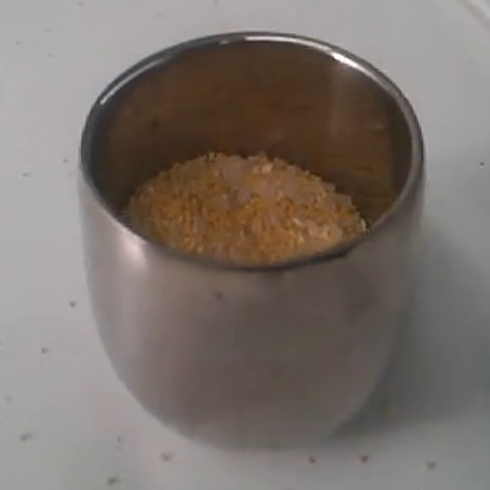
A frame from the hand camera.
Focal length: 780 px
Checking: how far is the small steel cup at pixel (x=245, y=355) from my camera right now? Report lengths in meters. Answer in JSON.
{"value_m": 0.152}

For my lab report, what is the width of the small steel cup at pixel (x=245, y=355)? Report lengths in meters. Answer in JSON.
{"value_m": 0.067}

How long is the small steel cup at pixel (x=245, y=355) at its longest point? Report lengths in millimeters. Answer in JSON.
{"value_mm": 94}

